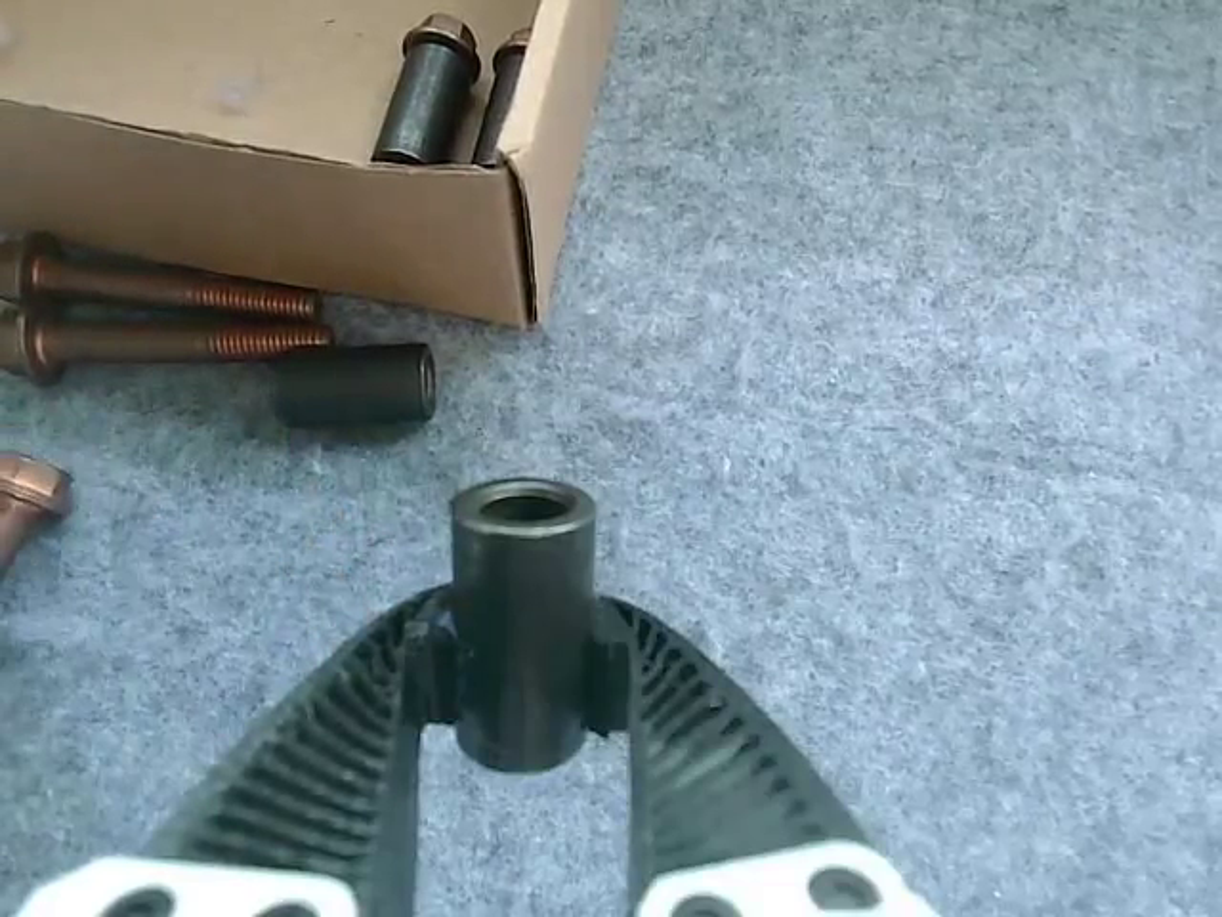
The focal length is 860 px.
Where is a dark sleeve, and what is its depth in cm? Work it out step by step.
Position in the image: (520, 612)
Opposite edges: (524, 478), (524, 772)
Span in the image = 772 - 478 = 294 px
Real span ~ 3.9 cm
Depth = focal length * real span / span in the image = 860 * 3.9 / 294 = 11.4 cm
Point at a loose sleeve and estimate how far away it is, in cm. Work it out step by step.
Position in the image: (358, 383)
Opposite edges: (271, 390), (435, 382)
Span in the image = sqrt((435 - 271)**2 + (390 - 382)**2) = 164 px
Real span ~ 3.7 cm
Depth = focal length * real span / span in the image = 860 * 3.7 / 164 = 19.4 cm
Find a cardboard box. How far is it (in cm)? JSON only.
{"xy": [306, 230], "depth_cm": 17.8}
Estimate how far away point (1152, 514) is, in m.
0.204
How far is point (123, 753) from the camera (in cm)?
18.7
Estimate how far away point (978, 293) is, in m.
0.221
